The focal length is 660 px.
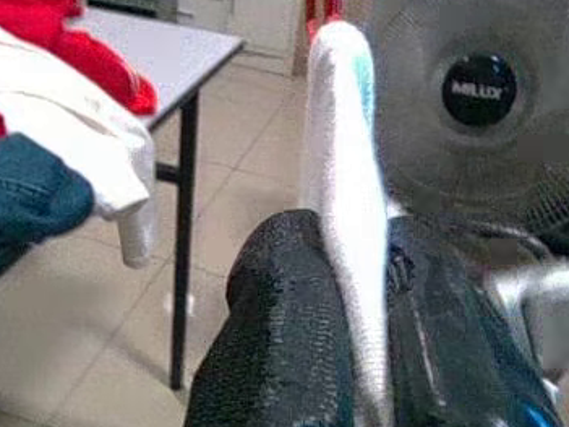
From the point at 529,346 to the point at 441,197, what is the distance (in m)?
0.665

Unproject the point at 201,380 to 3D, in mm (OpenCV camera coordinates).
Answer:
(-9, 17, 69)

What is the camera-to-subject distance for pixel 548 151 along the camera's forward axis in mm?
948

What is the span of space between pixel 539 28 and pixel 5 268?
75.2cm

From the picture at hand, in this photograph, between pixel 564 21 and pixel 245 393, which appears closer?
pixel 245 393

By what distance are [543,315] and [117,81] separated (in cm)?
52.0

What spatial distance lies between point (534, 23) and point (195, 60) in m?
0.473

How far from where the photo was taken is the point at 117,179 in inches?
22.40

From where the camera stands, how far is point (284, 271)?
0.240 ft

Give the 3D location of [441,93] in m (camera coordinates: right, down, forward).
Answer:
(0.226, -0.172, 0.930)

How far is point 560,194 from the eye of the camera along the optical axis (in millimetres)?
971

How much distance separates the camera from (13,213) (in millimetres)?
451

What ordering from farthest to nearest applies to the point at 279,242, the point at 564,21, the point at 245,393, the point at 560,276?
the point at 564,21, the point at 560,276, the point at 279,242, the point at 245,393

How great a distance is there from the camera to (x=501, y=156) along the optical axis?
97.8cm

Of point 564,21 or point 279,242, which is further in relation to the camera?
point 564,21

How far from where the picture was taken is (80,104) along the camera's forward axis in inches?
24.07

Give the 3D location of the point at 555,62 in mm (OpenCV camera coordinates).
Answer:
(379, -211, 900)

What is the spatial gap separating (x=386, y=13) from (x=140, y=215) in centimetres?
49.1

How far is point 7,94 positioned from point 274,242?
547 millimetres

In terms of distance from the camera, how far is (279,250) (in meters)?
0.078

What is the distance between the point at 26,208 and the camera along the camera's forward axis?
45.8cm

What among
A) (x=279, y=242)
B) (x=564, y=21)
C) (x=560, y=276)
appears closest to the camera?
(x=279, y=242)

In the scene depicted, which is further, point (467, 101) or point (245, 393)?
point (467, 101)
